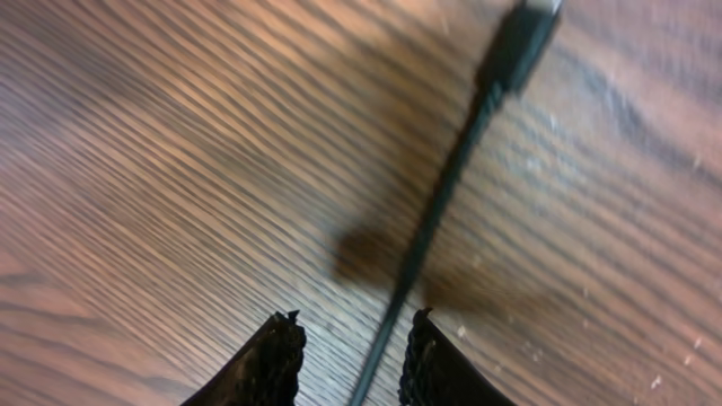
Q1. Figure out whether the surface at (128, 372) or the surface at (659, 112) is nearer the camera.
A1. Looks like the surface at (659, 112).

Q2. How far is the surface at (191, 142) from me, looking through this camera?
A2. The camera is 11.9 centimeters from the surface at (191, 142).

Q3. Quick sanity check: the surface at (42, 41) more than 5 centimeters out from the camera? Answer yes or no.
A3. yes

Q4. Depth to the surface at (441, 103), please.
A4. 10.0 centimeters, roughly.

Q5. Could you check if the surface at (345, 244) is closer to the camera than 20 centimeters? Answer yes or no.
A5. yes

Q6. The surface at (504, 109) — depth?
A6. That's 9.7 centimeters.

